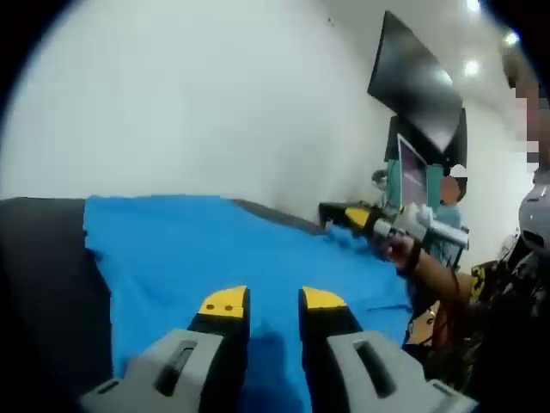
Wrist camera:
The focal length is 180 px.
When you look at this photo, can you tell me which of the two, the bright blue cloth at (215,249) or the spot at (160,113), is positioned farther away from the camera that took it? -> The spot at (160,113)
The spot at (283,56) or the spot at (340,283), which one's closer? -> The spot at (340,283)
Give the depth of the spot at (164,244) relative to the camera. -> 9.1 inches
